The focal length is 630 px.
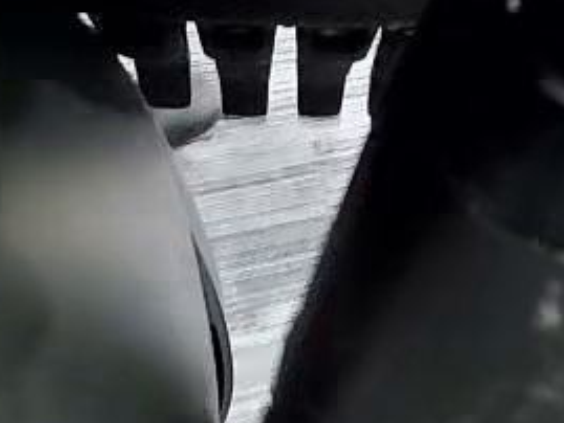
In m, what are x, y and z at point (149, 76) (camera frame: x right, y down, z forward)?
(-0.032, -0.033, 0.155)

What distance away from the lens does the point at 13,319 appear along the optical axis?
0.081 m

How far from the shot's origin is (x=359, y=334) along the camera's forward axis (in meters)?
0.065

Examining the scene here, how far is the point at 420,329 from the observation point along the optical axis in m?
0.061

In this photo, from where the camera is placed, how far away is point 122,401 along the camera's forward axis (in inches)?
3.21

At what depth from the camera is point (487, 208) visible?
0.053 meters

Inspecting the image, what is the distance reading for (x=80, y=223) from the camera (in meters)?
0.081

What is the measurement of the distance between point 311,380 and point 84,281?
0.032 m

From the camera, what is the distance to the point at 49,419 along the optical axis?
80 millimetres

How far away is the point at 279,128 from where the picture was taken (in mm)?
642

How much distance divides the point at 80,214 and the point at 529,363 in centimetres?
5.5

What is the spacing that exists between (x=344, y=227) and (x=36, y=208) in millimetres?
38

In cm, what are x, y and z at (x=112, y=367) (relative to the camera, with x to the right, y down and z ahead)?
(-2.1, 2.0, 8.2)

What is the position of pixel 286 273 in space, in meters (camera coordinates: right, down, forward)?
(0.006, 0.064, 0.650)

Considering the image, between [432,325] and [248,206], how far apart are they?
58.1 centimetres

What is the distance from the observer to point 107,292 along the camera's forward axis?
0.083 m

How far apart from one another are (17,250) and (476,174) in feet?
0.186

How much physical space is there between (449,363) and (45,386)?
1.99 inches
